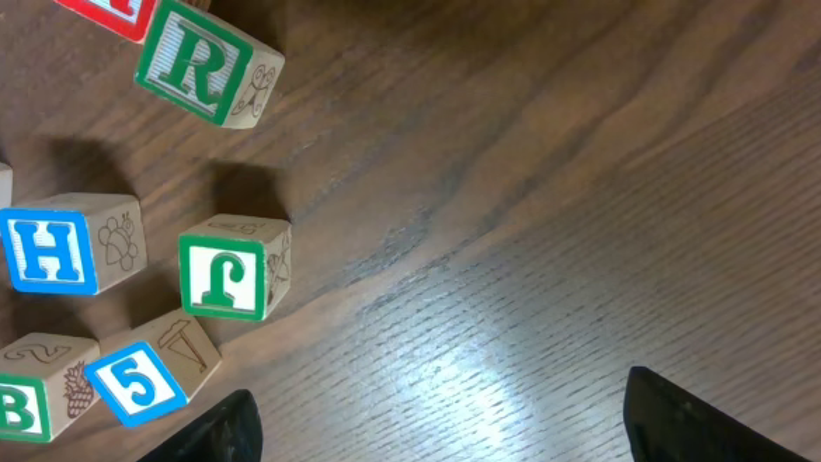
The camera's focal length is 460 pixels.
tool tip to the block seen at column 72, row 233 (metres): 0.139
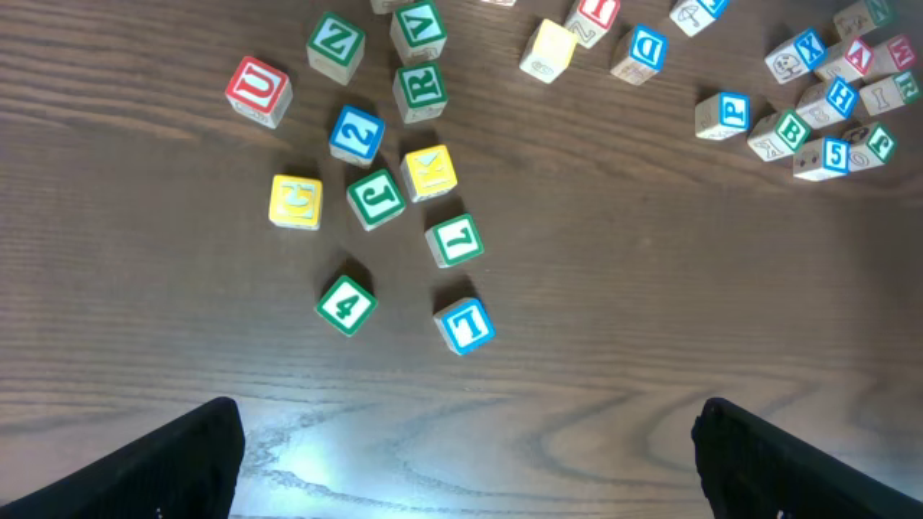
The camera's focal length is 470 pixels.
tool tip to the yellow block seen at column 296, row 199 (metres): 0.244
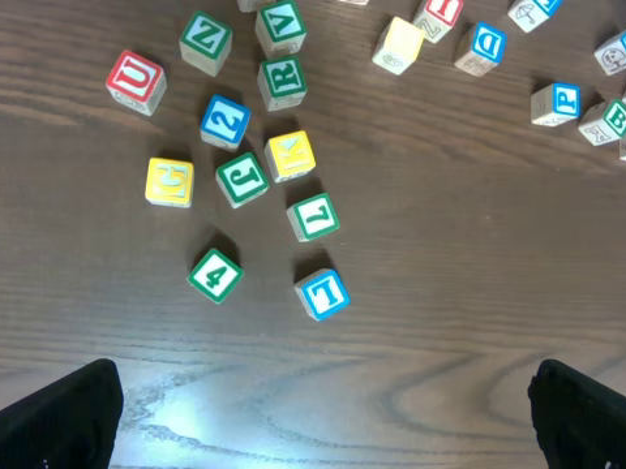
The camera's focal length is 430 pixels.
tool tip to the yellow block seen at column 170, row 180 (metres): 0.244
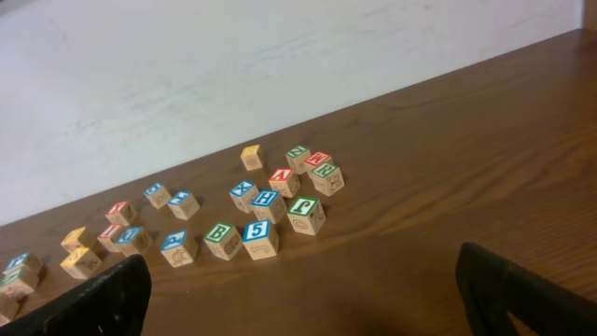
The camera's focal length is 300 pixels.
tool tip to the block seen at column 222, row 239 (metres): 0.267
